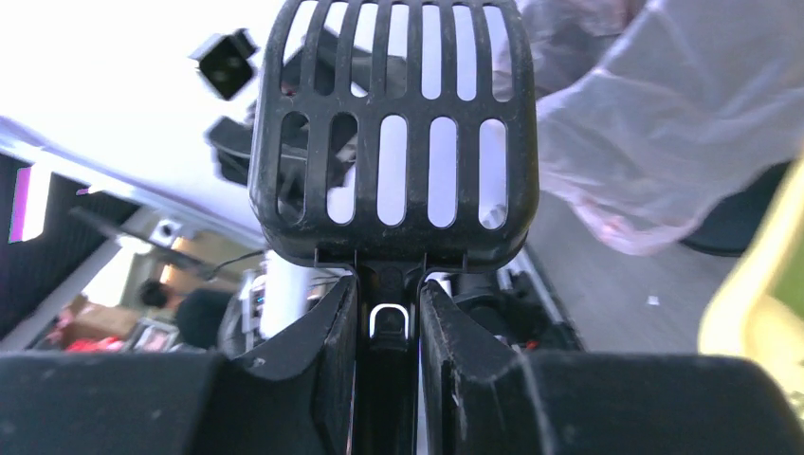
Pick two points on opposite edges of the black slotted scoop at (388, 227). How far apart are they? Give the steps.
True size: about 8.4 cm
Edge pixels: (263, 227), (527, 227)
Size in the image = 527 - 263 = 264 px
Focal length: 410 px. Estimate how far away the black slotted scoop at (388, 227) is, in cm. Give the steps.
Depth = focal length * true size / size in the image = 410 * 8.4 / 264 = 13.0 cm
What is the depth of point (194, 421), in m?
0.03
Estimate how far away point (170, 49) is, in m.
0.67
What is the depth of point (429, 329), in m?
0.10
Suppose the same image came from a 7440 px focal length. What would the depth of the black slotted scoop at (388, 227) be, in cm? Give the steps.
Depth = focal length * true size / size in the image = 7440 * 8.4 / 264 = 236.7 cm
